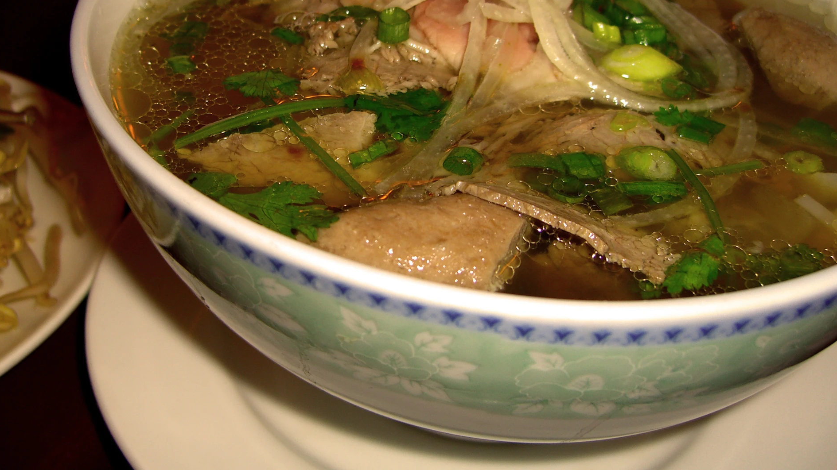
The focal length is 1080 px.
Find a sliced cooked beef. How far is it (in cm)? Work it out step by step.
Pixel: (581, 227)
Edge pixels: (457, 182), (670, 264)
Span in pixels = √((670 - 457)² + (264 - 182)²) = 228 px
Physical span ≈ 4.9 cm
Depth = focal length · physical span / span in pixels = 1080 · 4.9 / 228 = 23.2 cm
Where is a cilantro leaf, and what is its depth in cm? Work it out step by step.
Pixel: (283, 208)
Edge pixels: (218, 198), (337, 217)
Span in pixels = √((337 - 218)² + (217 - 198)²) = 121 px
Physical span ≈ 2.4 cm
Depth = focal length · physical span / span in pixels = 1080 · 2.4 / 121 = 21.4 cm
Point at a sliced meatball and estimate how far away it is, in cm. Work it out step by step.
Pixel: (430, 237)
Edge pixels: (318, 233), (516, 243)
Span in pixels = √((516 - 318)² + (243 - 233)²) = 198 px
Physical span ≈ 4.0 cm
Depth = focal length · physical span / span in pixels = 1080 · 4.0 / 198 = 21.8 cm
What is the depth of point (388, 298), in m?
0.18
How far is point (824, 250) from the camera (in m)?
0.24
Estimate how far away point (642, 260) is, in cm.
22.8
